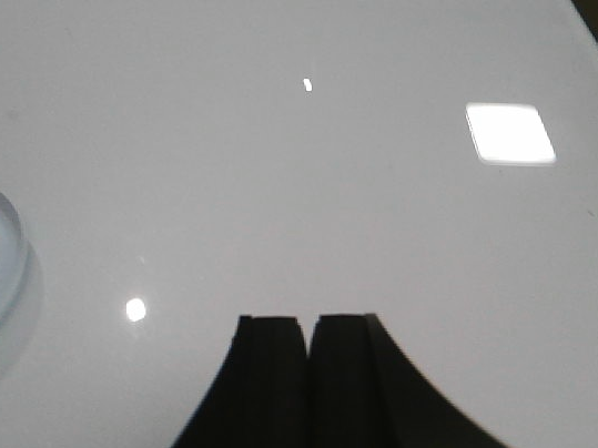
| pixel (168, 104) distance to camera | 53.3 cm |
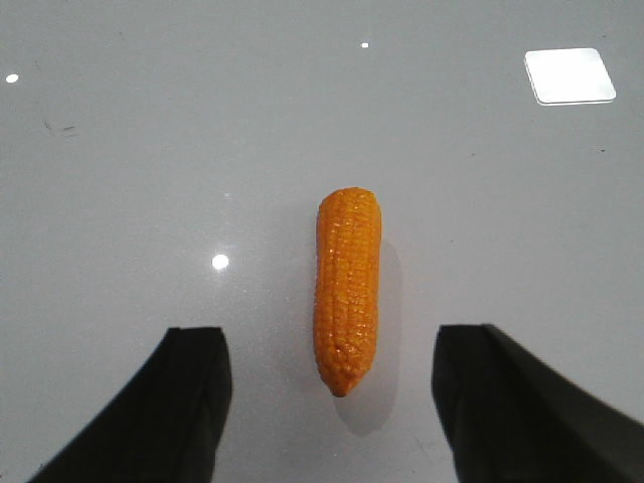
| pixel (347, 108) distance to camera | 43.3 cm |
